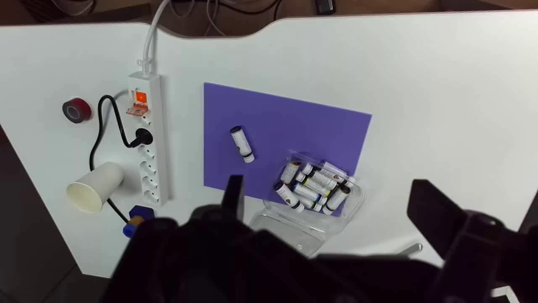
(1) Tell me the width of the paper cup in the real world. Roughly is fine.
Solution: About 79 millimetres
(2) What's farther from the viewpoint: the white power strip or the paper cup?
Solution: The paper cup
